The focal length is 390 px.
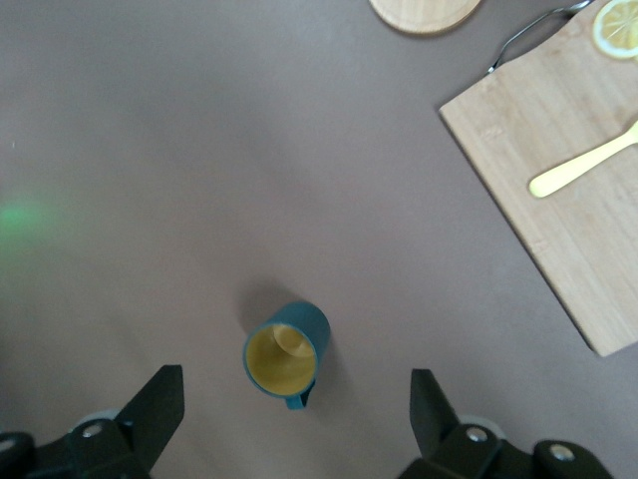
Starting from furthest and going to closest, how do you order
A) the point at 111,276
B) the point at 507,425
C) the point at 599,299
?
the point at 111,276 > the point at 507,425 > the point at 599,299

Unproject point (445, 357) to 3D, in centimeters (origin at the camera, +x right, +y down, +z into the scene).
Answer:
(14.8, 13.7, 46.2)

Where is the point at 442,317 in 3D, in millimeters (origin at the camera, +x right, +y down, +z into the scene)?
(142, 88, 457)

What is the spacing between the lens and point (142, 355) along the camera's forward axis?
21.22 inches

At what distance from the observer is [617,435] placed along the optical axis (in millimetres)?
435

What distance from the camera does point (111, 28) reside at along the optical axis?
19.42 inches

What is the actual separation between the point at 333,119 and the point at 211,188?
0.175 metres

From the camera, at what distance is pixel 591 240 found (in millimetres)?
411

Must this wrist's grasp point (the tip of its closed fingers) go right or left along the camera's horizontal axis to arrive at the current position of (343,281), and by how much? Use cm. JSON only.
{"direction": "right", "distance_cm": 3.6}

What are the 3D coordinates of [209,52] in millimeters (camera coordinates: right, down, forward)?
(-138, -236, 473)

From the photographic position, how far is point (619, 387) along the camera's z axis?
0.429 meters

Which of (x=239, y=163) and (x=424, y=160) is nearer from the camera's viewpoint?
(x=424, y=160)

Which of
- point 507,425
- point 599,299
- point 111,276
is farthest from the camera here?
point 111,276

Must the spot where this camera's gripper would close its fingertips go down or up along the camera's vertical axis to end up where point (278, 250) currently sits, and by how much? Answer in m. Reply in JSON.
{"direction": "up", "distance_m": 0.053}

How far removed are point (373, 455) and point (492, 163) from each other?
0.387 m

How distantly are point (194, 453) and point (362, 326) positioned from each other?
1.009 ft

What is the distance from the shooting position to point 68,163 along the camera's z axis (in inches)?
20.71

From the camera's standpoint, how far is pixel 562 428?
446mm

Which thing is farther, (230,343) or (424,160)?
(230,343)

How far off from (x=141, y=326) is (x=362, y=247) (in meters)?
0.326

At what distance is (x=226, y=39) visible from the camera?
46.8 centimetres

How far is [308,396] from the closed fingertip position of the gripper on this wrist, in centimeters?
36.3

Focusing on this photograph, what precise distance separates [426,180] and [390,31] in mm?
172

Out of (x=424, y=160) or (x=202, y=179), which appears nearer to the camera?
(x=424, y=160)

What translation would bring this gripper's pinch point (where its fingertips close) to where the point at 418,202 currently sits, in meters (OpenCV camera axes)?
(0.122, -0.111, 0.284)

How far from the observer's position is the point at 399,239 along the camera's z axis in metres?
0.456

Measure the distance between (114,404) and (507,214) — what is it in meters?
0.588
